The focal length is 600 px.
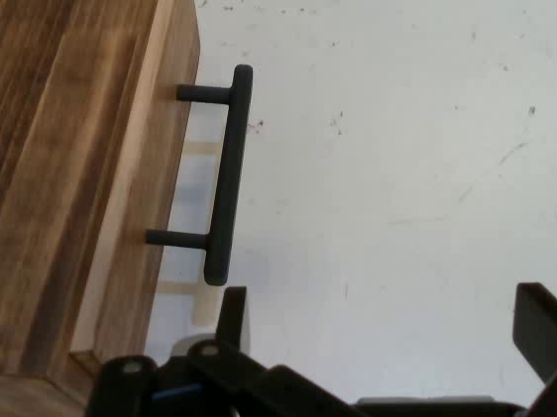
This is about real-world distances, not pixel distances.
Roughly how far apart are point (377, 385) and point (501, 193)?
186 mm

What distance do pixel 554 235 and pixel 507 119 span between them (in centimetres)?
11.3

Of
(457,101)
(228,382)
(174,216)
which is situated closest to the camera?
(228,382)

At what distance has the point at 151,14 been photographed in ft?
1.298

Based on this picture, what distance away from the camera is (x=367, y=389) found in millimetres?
402

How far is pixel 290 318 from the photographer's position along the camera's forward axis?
428 millimetres

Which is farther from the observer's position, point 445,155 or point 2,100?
point 445,155

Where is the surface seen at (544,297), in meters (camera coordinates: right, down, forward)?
(0.068, 0.023, 0.157)

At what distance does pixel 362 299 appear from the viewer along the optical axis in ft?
1.425

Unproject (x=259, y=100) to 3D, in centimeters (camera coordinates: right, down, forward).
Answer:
(-1.7, -9.7, 53.3)

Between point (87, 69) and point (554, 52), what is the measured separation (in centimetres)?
41.9

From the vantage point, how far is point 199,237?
38.7cm

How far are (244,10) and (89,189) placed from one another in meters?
0.334

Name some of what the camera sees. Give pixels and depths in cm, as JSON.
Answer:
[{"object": "handle", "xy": [227, 179], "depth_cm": 40.6}, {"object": "box", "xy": [52, 158], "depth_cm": 33.2}]

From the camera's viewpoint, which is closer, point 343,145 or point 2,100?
point 2,100

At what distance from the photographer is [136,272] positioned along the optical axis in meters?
0.377

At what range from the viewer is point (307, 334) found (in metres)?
0.422

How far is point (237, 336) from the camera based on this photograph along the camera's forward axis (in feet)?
0.473
